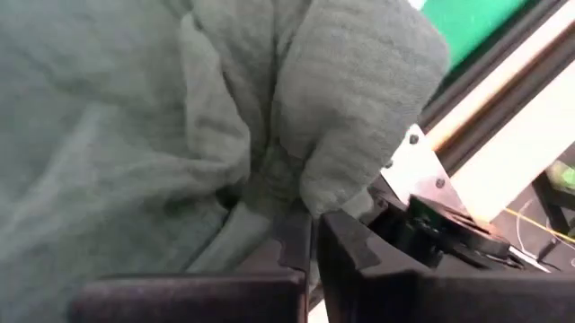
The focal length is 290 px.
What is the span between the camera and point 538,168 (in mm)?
319

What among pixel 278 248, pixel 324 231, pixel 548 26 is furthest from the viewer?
pixel 548 26

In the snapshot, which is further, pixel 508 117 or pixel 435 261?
pixel 508 117

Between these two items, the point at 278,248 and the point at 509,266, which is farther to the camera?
the point at 509,266

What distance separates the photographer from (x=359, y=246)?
6.8 cm

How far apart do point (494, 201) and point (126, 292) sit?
372mm

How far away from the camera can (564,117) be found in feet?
1.014

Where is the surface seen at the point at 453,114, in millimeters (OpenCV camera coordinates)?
(155, -45, 269)

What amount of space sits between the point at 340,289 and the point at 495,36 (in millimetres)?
301

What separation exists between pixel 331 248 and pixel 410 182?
0.647 feet

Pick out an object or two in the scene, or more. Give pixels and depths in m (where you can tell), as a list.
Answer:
- olive garment [301, 183]
- metal frame rail [503, 108]: 0.284 m

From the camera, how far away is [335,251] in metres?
0.080

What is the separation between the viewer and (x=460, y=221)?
0.139m

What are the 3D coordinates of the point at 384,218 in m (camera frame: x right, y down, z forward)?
(0.066, 0.038, 0.197)

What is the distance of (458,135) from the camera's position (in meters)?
0.279

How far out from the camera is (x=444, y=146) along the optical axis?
10.86 inches

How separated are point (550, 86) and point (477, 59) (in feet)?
0.330

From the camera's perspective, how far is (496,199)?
313 mm
